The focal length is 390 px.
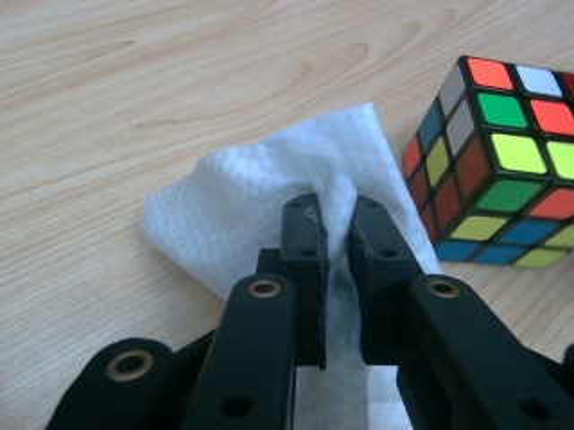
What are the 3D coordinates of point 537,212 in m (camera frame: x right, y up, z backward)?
(0.081, 0.001, -0.124)

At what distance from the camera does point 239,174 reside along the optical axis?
98mm

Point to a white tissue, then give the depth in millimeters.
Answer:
(273, 192), 98 millimeters

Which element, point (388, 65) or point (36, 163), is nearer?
point (36, 163)

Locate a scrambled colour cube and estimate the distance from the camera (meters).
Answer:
(522, 165), 0.113 meters

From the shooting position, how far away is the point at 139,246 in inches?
5.76

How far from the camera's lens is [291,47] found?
0.220m

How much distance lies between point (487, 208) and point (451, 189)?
0.014m

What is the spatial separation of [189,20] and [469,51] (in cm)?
17.1

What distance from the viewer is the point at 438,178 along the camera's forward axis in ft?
0.475

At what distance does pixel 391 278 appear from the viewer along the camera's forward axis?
73mm

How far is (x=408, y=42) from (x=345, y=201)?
192 millimetres

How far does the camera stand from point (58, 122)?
0.172 meters

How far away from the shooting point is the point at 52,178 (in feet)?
0.516

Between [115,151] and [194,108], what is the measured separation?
0.042m

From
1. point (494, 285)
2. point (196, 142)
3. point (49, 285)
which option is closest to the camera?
point (49, 285)

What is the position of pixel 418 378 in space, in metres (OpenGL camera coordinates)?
(0.023, -0.028, -0.067)

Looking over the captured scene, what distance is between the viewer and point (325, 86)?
0.206 meters

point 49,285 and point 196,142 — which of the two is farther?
point 196,142
